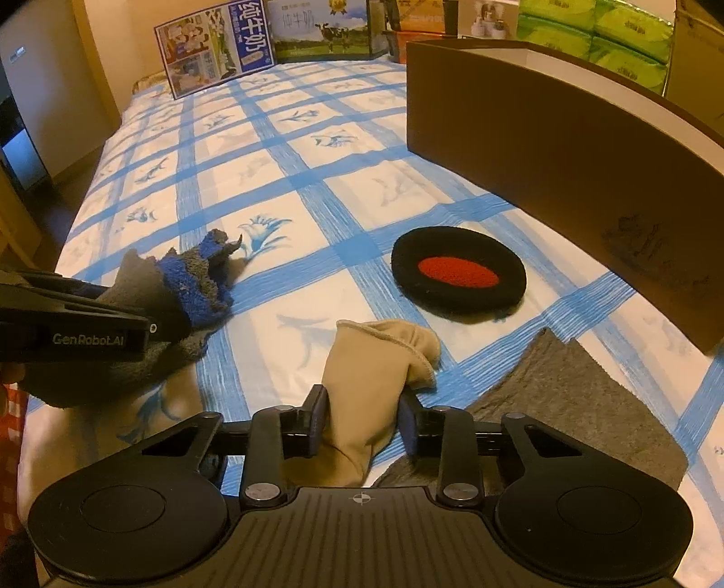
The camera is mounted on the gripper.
### is the point at <426, 263> further away than 9 cm from cam
Yes or no?
Yes

### Distance of the tall brown open box at <543, 149> from the lens? Roughly is fine.
20 cm

### What's the z-distance of the flat grey cloth at <566, 394> from the camera? Roughly is fine.
15 cm

### Camera distance of the point at <554, 377>? Roughly is fine.
15 cm

### How far away does the beige sock at <371, 362> sit from the point where this was shot? Roughly is fine.
14 cm

